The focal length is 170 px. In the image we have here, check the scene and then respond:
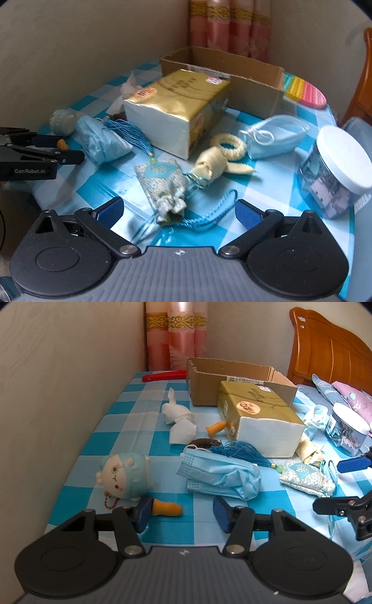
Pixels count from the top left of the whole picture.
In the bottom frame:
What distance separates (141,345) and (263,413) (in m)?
0.547

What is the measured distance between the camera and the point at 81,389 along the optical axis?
0.212 meters

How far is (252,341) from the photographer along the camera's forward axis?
935 mm

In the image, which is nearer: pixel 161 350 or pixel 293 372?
pixel 161 350

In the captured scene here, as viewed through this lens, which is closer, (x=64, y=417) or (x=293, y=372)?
(x=64, y=417)

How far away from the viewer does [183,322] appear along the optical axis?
1.433ft

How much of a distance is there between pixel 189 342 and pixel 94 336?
38.7 cm

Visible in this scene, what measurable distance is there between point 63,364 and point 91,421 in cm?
11.6

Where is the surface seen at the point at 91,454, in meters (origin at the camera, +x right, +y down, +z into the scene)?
(-0.131, -0.006, 0.221)

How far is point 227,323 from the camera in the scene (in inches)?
34.02

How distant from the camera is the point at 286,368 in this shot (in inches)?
40.78

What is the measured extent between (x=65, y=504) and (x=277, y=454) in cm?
27.2

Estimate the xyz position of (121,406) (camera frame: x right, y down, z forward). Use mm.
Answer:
(-127, -105, 326)

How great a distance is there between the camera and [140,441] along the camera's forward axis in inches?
9.49

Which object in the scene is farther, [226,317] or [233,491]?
[226,317]

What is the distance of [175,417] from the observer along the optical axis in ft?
0.796

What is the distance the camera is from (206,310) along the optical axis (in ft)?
1.620
